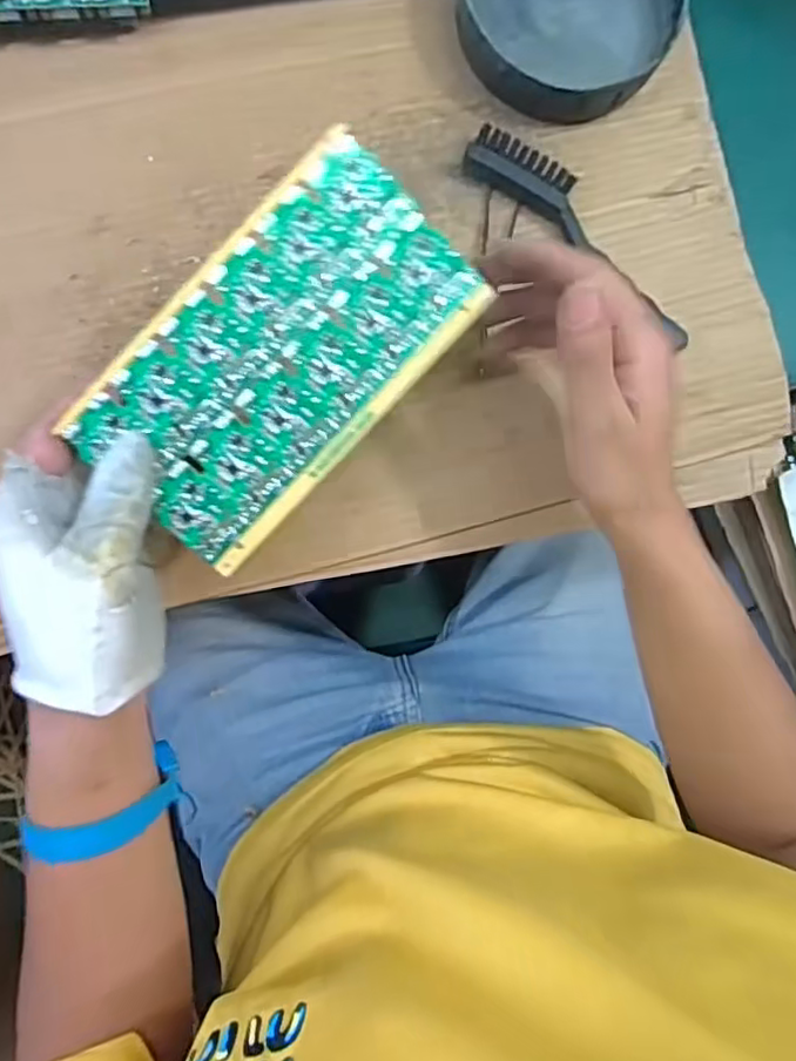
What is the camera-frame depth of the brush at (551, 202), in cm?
42.5
